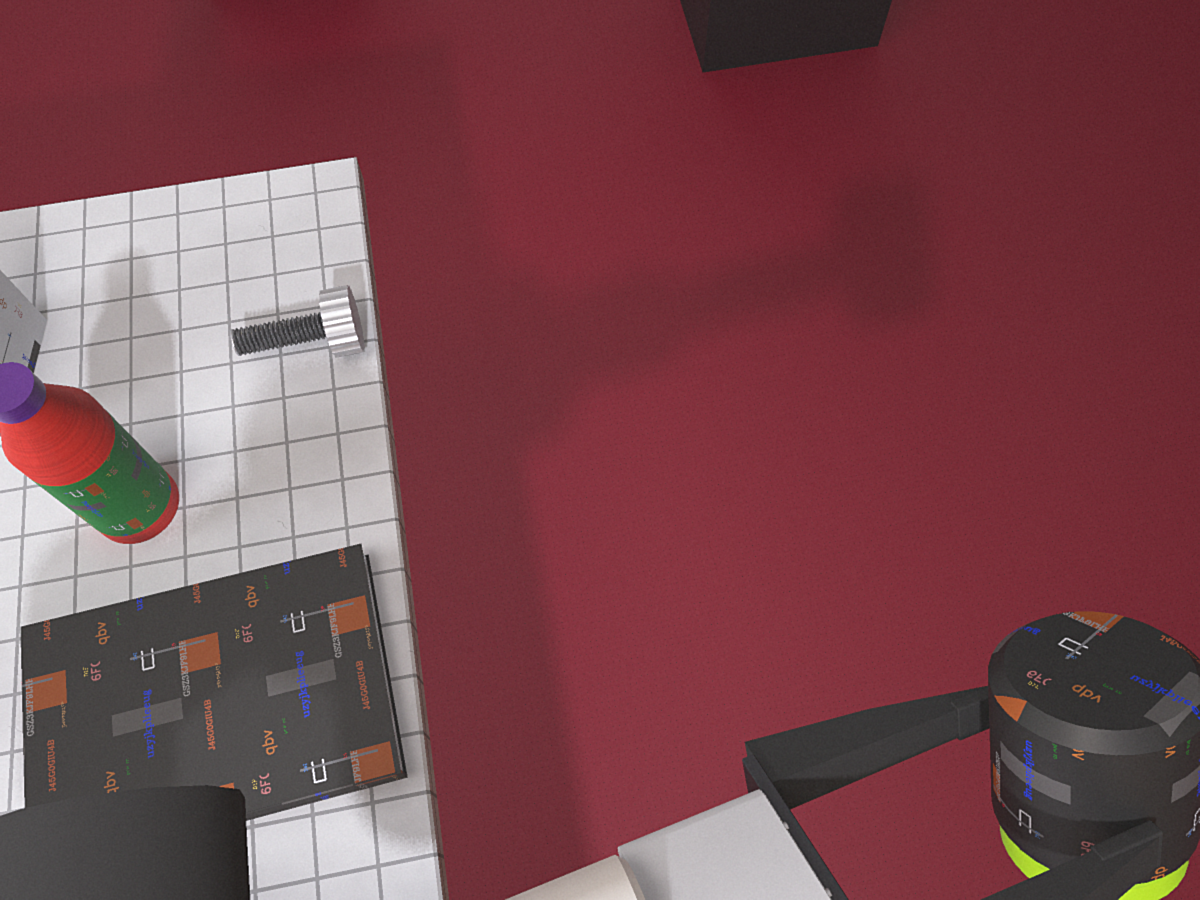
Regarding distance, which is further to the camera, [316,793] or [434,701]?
[434,701]

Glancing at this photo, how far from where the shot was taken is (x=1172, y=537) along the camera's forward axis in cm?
145.7

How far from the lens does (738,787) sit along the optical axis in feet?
4.325

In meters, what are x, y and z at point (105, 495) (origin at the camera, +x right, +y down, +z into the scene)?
(-0.294, 0.027, 0.609)

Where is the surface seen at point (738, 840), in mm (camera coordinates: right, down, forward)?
(54, 152, 398)

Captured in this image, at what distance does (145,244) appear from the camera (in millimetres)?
773

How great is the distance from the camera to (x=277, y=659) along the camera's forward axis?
0.617 m

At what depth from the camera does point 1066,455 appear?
59.52 inches

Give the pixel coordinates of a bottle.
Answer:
(83,457)

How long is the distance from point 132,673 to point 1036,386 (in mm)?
1359

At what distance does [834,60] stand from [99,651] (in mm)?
1643

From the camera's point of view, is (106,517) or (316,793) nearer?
(316,793)

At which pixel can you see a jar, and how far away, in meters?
(1094, 741), 0.367 meters

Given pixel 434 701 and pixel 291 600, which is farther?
pixel 434 701

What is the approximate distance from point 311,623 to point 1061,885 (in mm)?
434

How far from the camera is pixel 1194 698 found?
1.218 feet

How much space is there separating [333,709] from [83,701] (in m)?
0.149

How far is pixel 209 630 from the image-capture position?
2.050 ft

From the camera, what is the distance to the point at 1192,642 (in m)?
1.393
